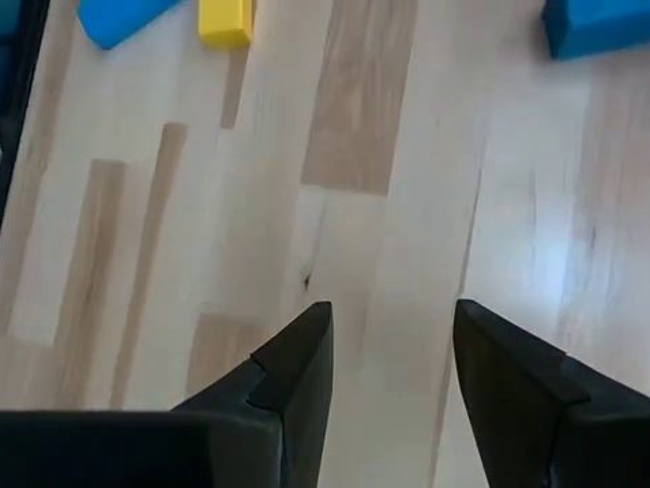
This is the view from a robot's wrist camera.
1. Give me the range from the camera to pixel (64,216).
(a) 8.0cm
(b) 14.6cm
(c) 26.6cm
(d) 4.4cm
c
2. Distance of pixel (100,259) from the lens?
(a) 25.8cm
(b) 50.9cm
a
3. How far away does pixel (409,194) sit from the point where this was shot?
(a) 11.6cm
(b) 40.9cm
(c) 21.8cm
c
4. What's the depth to pixel (563,254)?
(a) 19.7cm
(b) 30.3cm
(c) 71.8cm
(d) 46.7cm
a
5. Need the closer of pixel (611,64) and pixel (256,109) to the camera.
(a) pixel (256,109)
(b) pixel (611,64)
b
